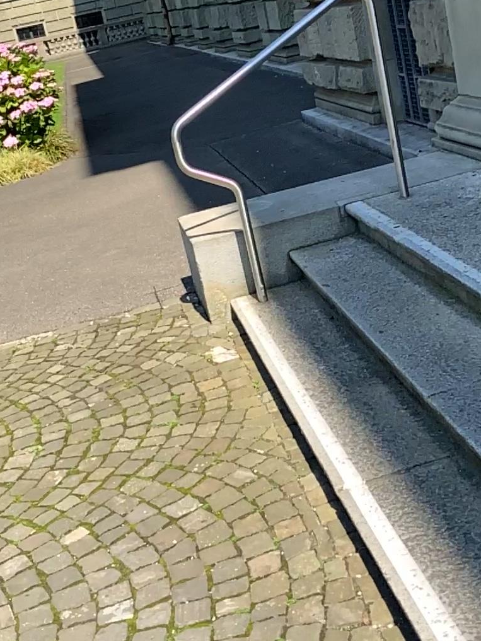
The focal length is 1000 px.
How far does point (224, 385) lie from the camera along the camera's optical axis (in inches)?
156

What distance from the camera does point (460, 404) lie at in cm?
286

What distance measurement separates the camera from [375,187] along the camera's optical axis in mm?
4886

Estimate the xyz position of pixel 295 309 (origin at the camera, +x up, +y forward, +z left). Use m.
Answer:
(0.04, 4.24, -0.23)

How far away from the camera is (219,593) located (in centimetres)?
268

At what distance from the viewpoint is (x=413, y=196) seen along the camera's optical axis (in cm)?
449

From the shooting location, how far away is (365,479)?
111 inches

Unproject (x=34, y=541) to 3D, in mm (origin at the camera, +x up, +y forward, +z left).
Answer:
(-674, 3155, 627)

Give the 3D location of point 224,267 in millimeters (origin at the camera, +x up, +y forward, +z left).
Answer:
(250, 4726, 76)

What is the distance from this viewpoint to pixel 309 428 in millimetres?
3322

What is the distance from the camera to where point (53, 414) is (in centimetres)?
409

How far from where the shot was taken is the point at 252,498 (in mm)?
3107
